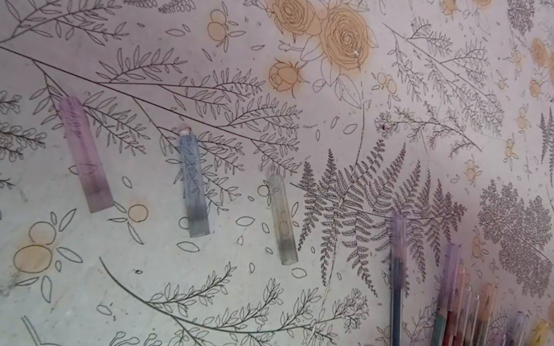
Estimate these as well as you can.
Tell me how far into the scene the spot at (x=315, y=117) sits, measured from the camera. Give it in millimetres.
About 229 mm
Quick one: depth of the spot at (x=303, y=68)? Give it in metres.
About 0.226 m
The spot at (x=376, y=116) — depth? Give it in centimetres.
About 25.1 cm
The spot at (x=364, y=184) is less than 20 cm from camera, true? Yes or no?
No
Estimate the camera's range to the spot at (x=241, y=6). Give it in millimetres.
About 210 mm
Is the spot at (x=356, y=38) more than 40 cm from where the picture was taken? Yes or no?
No
